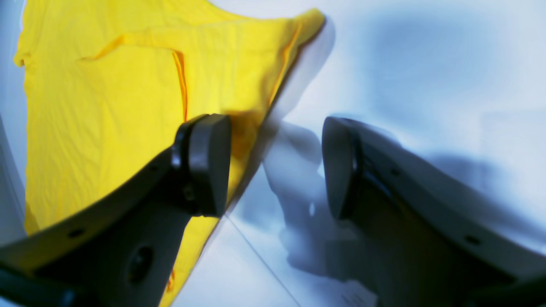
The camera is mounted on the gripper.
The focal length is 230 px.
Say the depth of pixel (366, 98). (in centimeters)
11.6 cm.
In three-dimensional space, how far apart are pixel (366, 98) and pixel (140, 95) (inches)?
6.3 in.
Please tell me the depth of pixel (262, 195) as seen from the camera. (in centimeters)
15.7 cm.
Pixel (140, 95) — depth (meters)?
0.177 m.
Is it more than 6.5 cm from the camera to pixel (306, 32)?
Yes.
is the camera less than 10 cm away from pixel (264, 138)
No.
